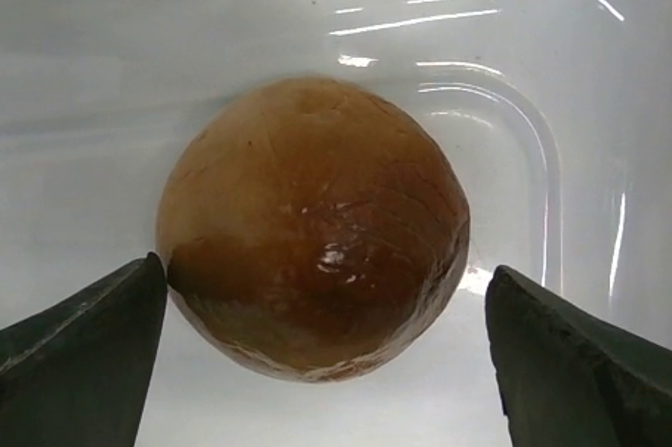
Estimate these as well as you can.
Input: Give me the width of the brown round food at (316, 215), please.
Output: It measures about 6.4 cm.
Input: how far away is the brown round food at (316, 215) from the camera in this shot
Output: Roughly 12.1 cm.
